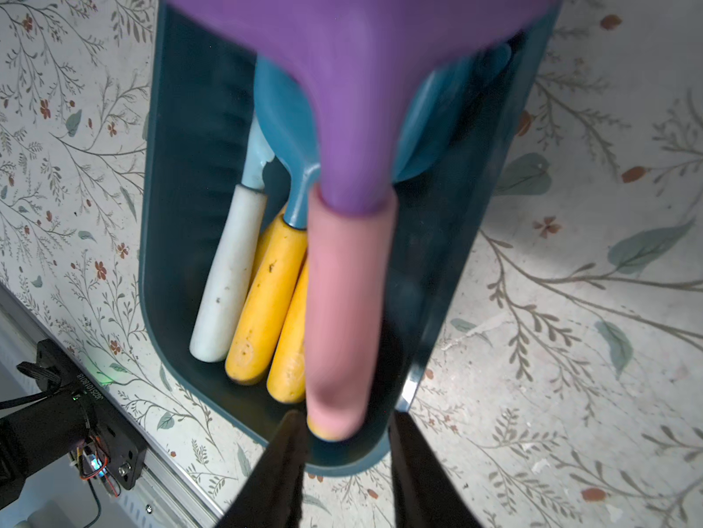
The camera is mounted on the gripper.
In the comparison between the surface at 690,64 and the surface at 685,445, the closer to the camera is the surface at 690,64.
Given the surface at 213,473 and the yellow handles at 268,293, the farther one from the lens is the surface at 213,473.
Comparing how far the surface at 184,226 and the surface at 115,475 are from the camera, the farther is the surface at 115,475.
